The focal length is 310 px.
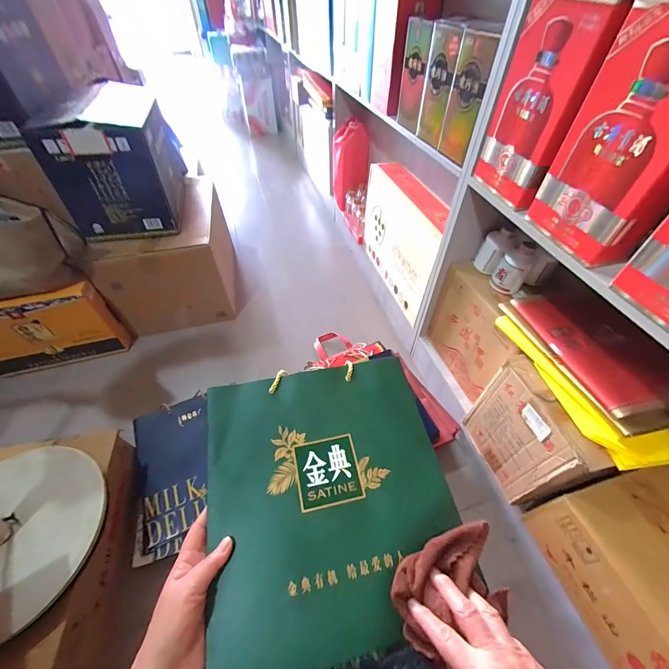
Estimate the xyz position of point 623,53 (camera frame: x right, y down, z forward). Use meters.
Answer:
(0.332, -0.323, 0.360)

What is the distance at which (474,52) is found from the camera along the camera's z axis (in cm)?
56.4

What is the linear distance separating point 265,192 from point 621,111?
1726 mm

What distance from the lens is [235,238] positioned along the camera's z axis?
4.964ft

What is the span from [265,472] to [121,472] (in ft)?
1.841

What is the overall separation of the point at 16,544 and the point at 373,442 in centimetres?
68.3

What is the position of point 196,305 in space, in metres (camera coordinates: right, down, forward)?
(-0.534, -0.111, 1.212)

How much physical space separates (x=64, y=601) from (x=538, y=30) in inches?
45.94

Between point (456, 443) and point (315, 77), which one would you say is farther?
point (315, 77)

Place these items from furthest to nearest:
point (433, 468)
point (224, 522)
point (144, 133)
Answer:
point (144, 133)
point (433, 468)
point (224, 522)

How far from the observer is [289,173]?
2051 mm

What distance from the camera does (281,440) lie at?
0.430m

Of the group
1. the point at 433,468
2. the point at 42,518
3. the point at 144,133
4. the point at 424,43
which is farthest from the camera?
the point at 144,133

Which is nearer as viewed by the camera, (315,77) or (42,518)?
(42,518)

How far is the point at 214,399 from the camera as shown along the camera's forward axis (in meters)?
0.452

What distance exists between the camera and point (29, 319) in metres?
0.859

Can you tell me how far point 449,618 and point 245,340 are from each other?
943 mm

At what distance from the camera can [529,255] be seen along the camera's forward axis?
679 mm

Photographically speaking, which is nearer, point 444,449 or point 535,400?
point 535,400

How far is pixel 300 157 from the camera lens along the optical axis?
2.104m

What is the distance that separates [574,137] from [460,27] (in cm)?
35.8

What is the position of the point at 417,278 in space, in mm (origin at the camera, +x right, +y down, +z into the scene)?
(251, -170, 945)

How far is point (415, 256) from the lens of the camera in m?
0.928
